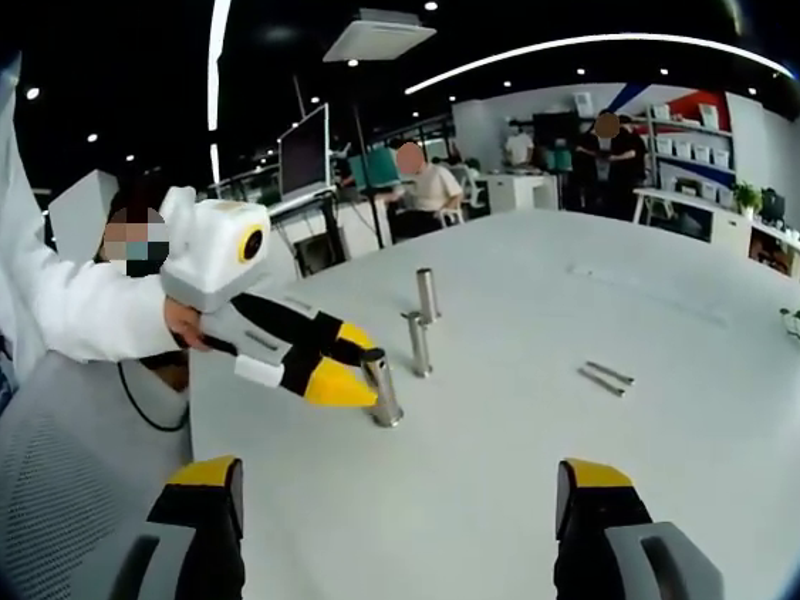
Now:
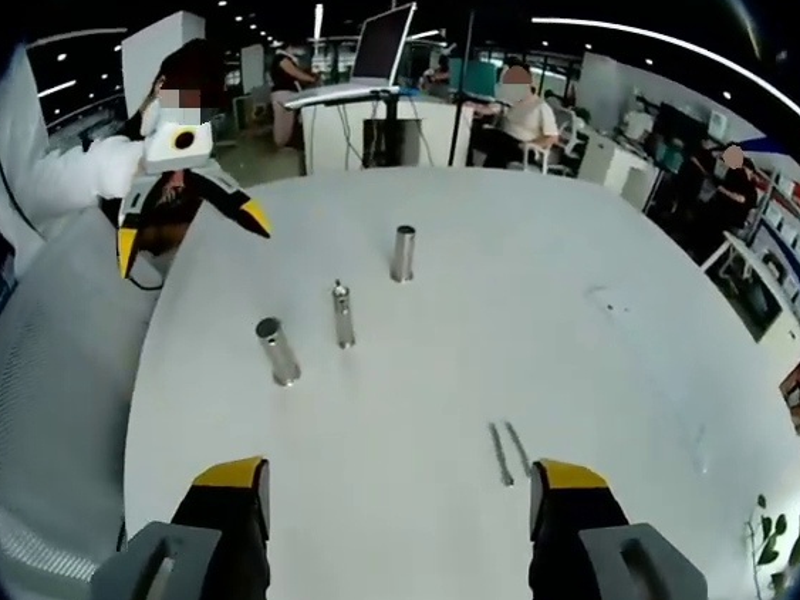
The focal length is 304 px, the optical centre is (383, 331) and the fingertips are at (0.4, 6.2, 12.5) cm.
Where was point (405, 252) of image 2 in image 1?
[429, 293]
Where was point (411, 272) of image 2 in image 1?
[438, 311]
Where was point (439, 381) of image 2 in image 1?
[518, 363]
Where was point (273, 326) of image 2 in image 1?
[379, 353]
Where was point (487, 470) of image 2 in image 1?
[599, 395]
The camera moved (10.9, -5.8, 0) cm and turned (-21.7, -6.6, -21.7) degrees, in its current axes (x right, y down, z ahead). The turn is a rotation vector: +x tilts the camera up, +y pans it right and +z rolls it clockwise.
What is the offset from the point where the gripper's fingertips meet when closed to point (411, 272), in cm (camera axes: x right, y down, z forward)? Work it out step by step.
In image 1: (438, 311)
Lens distortion: small
Corrected for the turn = (438, 311) rotated by (21.7, 6.6, 21.7) degrees = (509, 220)
Parallax in x = 509 - 411 = 98 px
Pixels from centre = 509 - 383 = 126 px
Depth = (focal length · move right - pixels from centre · move ahead) / parallax = (304 · 10.9 - 126 · 0) / 98 = (3313.6 - 0) / 98 = 3313.6 / 98 = 33.8 cm
Right of the camera ≈ 3.2 cm
Down from the camera ≈ -6.7 cm
From the fingertips = (right, down, depth) - fingertips = (3.2, -6.7, 33.8) - (0.4, 6.2, 12.5) = (2.8, -12.9, 21.3) cm
Between the fingers? no
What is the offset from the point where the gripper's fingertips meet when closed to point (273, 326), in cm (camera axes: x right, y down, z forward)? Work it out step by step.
In image 1: (379, 353)
Lens distortion: small
Corrected for the turn = (379, 353) rotated by (21.7, 6.6, 21.7) degrees = (429, 241)
Parallax in x = 429 - 273 = 156 px
Pixels from centre = 429 - 383 = 46 px
Depth = (focal length · move right - pixels from centre · move ahead) / parallax = (304 · 10.9 - 46 · 0) / 156 = (3313.6 - 0) / 156 = 3313.6 / 156 = 21.2 cm
Right of the camera ≈ -8.0 cm
Down from the camera ≈ -0.4 cm
From the fingertips = (right, down, depth) - fingertips = (-8.0, -0.4, 21.2) - (0.4, 6.2, 12.5) = (-8.4, -6.6, 8.7) cm
Between the fingers? no
